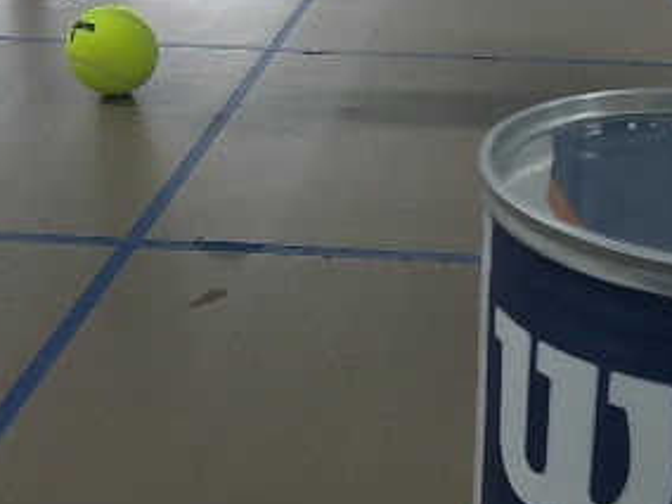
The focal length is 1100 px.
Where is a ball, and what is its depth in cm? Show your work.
Location: (110, 46)
Edges: (79, 17), (142, 81)
Apparent span = √((142 − 79)² + (81 − 17)²) = 90 px
True span ≈ 6.5 cm
Depth = focal length × true span / apparent span = 1100 × 6.5 / 90 = 79.4 cm
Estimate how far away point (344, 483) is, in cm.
43.4
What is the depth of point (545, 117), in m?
0.19
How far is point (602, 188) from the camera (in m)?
0.20
